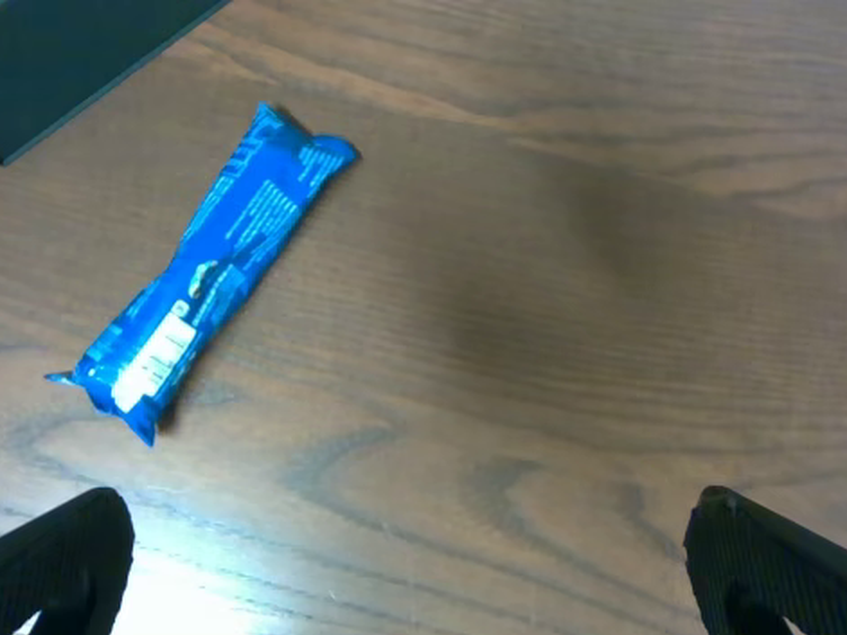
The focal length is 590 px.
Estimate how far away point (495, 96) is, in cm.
35.5
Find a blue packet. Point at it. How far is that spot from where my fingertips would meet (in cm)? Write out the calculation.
Where the fingertips would meet: at (399, 535), depth ≈ 9.5 cm
Blue packet: at (132, 367), depth ≈ 26.6 cm
Forward = object depth - fingertip depth = 26.6 - 9.5 = 17.1 cm
Right of the fingertips ≈ -12.3 cm
Down from the fingertips ≈ -1.3 cm
Straight-line distance = √(forward² + right² + down²) = √(17.1² + (-12.3)² + (-1.3)²) = 21.1 cm
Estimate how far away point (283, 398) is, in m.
0.304
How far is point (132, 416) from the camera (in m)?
0.271
